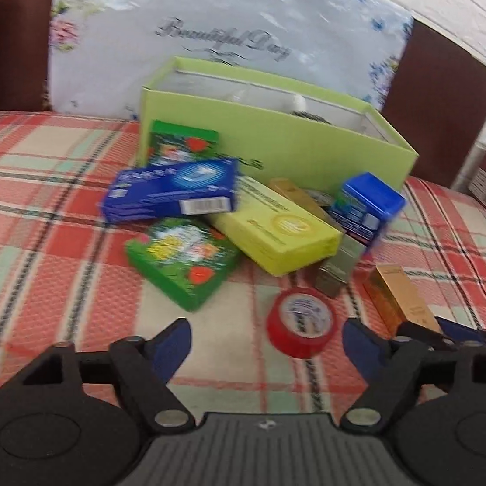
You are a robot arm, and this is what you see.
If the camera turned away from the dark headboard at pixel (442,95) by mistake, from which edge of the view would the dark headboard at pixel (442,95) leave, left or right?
Right

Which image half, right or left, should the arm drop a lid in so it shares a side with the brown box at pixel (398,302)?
Right

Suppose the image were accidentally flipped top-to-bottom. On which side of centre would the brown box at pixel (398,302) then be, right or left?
Right

